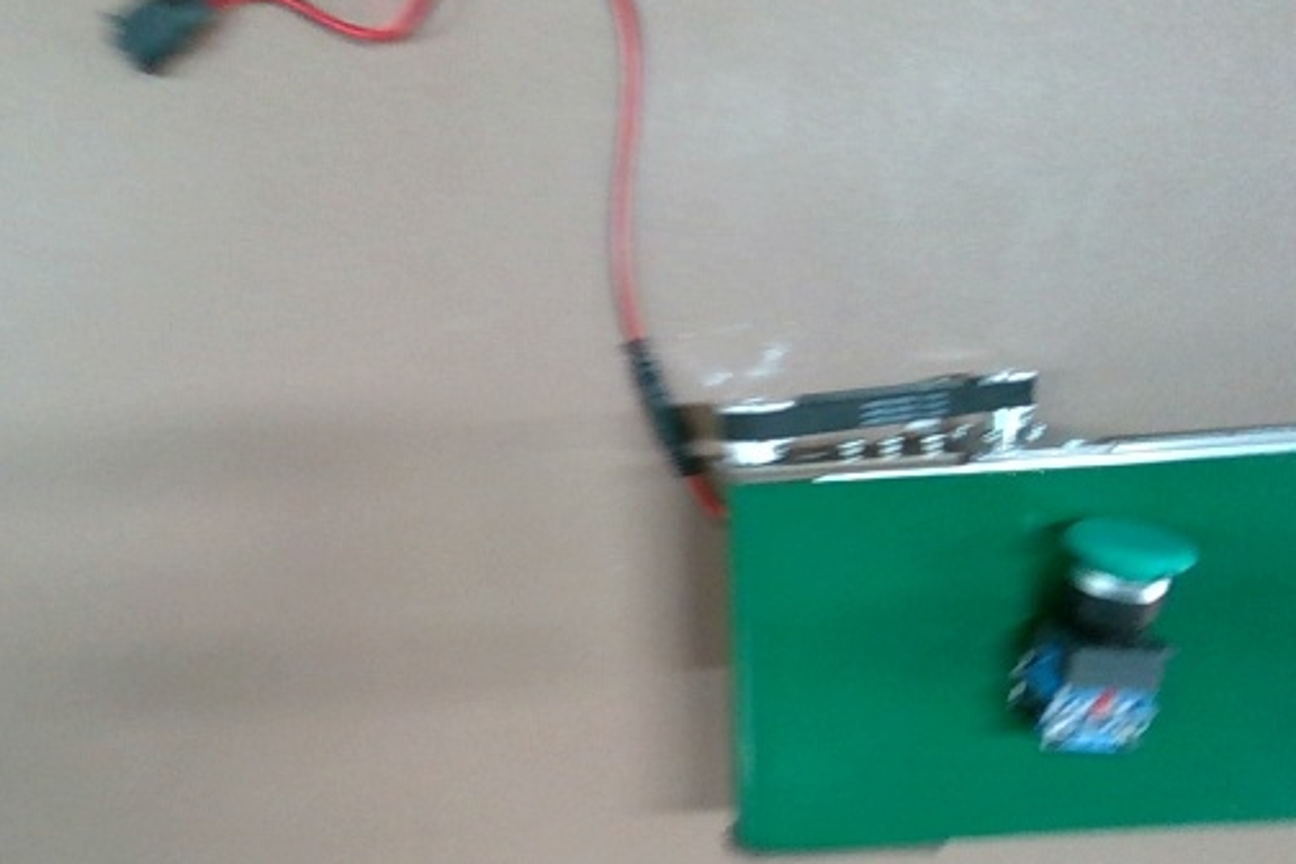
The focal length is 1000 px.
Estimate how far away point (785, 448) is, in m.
0.352
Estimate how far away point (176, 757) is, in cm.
46.3
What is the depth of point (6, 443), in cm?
42.3
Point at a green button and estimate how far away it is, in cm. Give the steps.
Position in the image: (1127, 549)
Edge pixels: (1063, 537), (1191, 562)
Span in pixels = √((1191 - 1063)² + (562 - 537)²) = 130 px
Actual span ≈ 4.3 cm
Depth = focal length × actual span / span in pixels = 1000 × 4.3 / 130 = 33.1 cm
